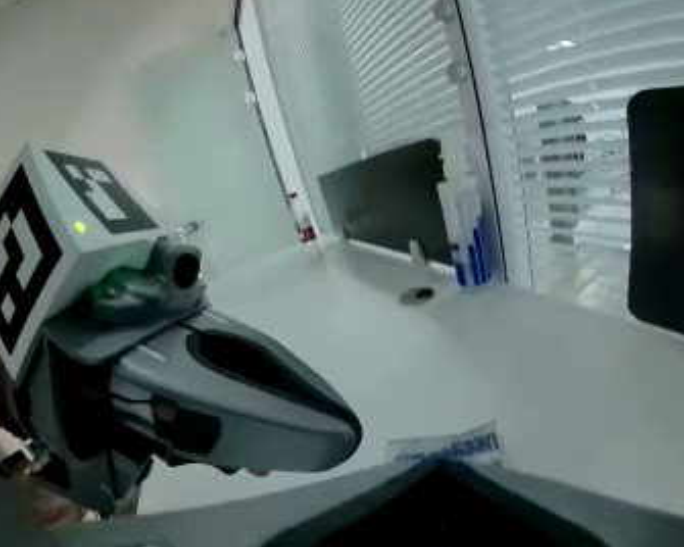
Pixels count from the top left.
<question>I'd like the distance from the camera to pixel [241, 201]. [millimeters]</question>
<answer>Maybe 2211 millimeters.</answer>
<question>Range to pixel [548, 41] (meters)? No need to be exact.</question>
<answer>Around 0.25 meters.</answer>
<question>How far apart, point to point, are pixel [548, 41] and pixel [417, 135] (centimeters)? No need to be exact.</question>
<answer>About 30 centimeters, straight-line.</answer>
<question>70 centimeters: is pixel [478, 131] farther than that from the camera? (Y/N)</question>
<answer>N.</answer>
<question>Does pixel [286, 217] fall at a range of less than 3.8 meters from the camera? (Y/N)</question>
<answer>Y.</answer>
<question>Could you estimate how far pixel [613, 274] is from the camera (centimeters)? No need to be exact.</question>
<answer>27 centimeters.</answer>
